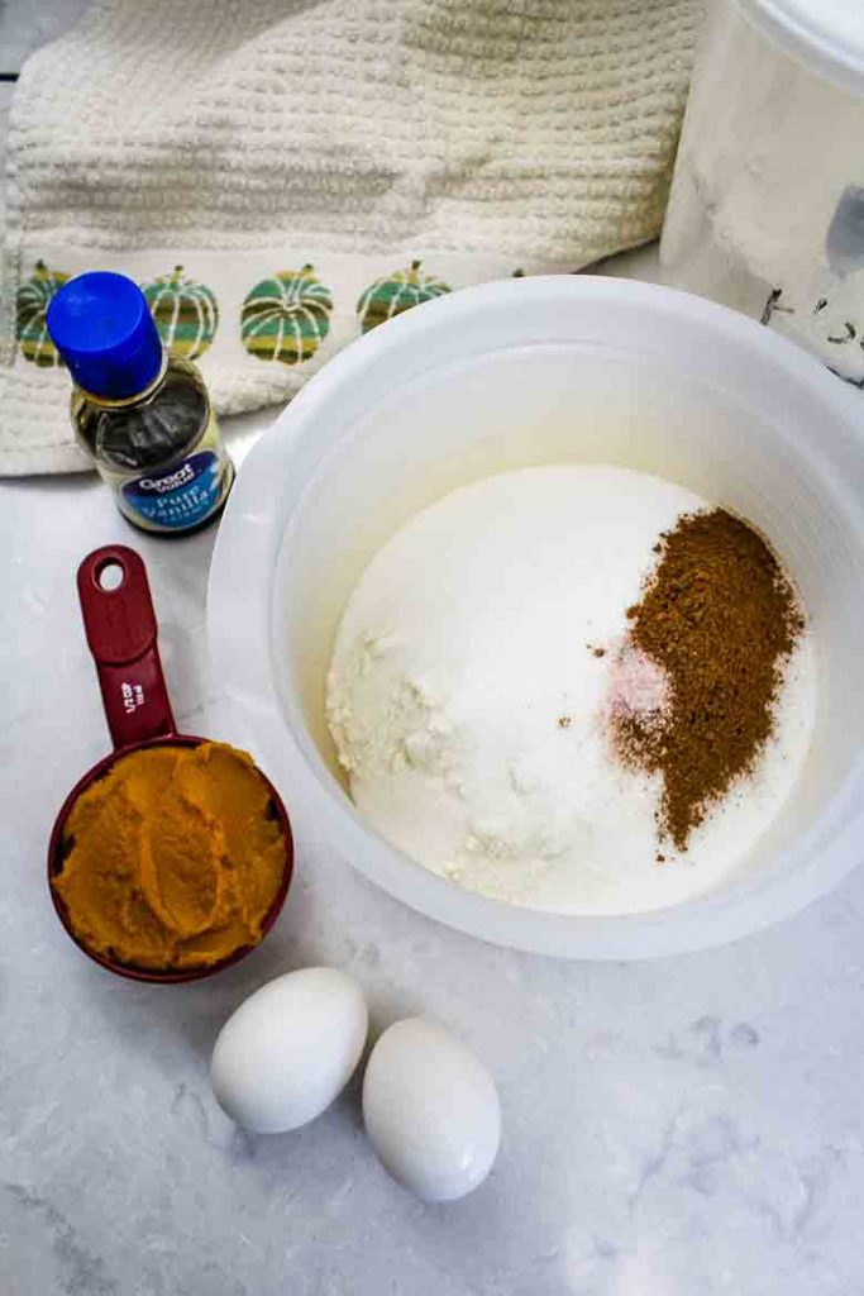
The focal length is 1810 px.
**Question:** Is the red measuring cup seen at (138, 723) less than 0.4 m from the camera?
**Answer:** No.

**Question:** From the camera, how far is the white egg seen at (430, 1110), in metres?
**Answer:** Roughly 0.529 m.

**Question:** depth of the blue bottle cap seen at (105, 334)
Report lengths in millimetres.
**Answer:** I'd estimate 532 mm.

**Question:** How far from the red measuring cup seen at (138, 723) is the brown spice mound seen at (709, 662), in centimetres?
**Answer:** Roughly 18.8 cm.

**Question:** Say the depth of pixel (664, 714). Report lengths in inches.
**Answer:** It's roughly 23.2 in from the lens.

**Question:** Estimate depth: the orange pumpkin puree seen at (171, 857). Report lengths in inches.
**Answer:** Somewhere near 21.7 in.

